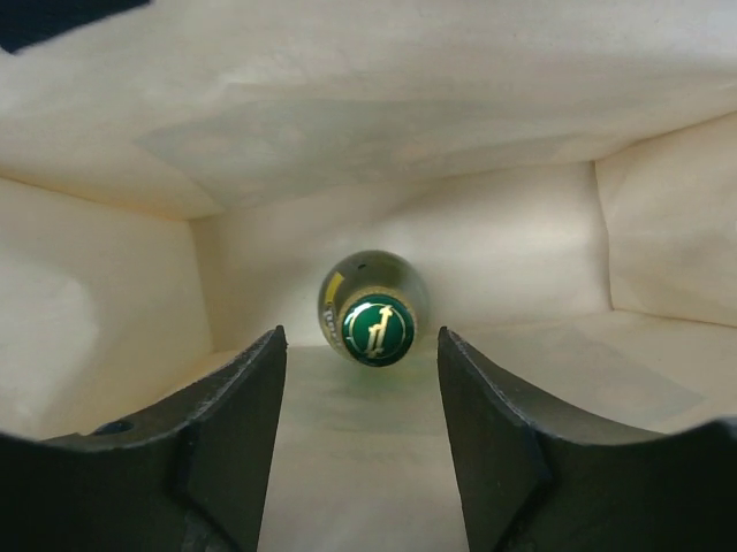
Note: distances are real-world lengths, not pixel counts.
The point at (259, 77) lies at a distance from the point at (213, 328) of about 21.2 centimeters.
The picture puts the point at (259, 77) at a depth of 15.4 centimeters.
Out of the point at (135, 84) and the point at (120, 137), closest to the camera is the point at (135, 84).
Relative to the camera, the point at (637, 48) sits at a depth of 13.8 centimeters.
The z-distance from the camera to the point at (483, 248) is 33.5 centimeters.
